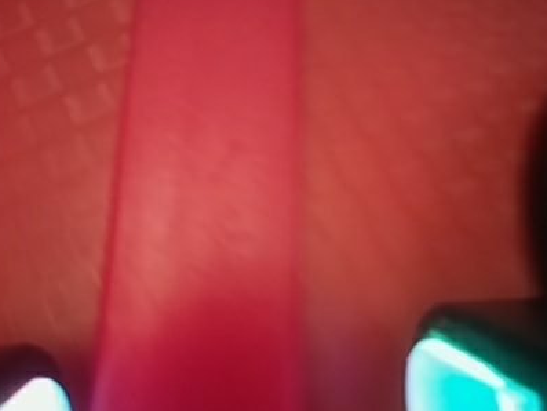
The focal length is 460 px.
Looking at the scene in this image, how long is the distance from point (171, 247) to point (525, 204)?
6.9 centimetres

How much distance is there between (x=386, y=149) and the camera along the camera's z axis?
0.09m

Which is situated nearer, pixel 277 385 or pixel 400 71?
pixel 277 385

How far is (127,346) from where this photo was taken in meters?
0.06

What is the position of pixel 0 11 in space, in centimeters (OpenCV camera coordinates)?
(-5.4, -3.9, 8.5)

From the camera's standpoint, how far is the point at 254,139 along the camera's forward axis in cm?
7.6

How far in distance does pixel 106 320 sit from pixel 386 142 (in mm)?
60

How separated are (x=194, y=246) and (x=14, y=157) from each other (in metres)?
0.04

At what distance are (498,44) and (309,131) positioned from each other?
0.05m

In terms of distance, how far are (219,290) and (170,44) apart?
4.5 centimetres

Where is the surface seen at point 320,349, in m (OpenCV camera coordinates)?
(0.008, 0.025, 0.079)

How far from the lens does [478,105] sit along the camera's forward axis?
0.309 ft

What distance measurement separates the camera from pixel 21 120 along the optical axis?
8.1 centimetres

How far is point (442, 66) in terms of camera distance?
0.313ft

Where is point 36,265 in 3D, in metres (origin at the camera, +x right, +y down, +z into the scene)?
(-0.041, 0.010, 0.076)

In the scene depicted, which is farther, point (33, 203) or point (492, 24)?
point (492, 24)

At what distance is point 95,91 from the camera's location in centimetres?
8.4

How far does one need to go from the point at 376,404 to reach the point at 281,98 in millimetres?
56

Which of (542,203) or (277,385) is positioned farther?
(542,203)

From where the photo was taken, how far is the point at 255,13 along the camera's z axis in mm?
84

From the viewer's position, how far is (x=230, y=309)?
0.07 m
